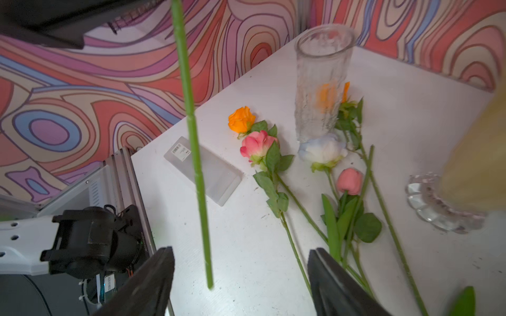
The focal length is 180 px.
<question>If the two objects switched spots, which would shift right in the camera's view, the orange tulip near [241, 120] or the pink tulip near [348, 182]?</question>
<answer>the orange tulip</answer>
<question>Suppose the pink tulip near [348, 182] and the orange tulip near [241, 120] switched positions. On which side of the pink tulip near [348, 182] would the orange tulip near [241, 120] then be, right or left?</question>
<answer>right</answer>
